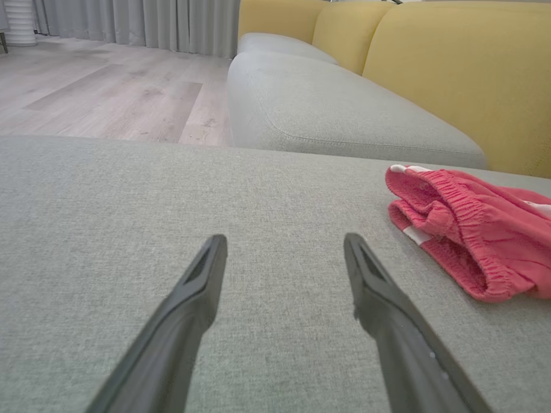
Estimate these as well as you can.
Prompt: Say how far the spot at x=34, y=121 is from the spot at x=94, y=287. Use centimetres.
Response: approx. 147.0 centimetres

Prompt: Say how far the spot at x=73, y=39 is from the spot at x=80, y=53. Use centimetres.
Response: approx. 73.9 centimetres

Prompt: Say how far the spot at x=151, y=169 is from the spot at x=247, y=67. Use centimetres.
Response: approx. 94.0 centimetres

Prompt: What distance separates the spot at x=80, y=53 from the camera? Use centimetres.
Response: approx. 250.3 centimetres

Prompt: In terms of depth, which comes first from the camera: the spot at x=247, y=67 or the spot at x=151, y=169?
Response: the spot at x=151, y=169

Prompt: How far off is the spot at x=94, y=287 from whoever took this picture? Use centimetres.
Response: approx. 16.4 centimetres

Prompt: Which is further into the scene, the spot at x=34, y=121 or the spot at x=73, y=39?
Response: the spot at x=73, y=39

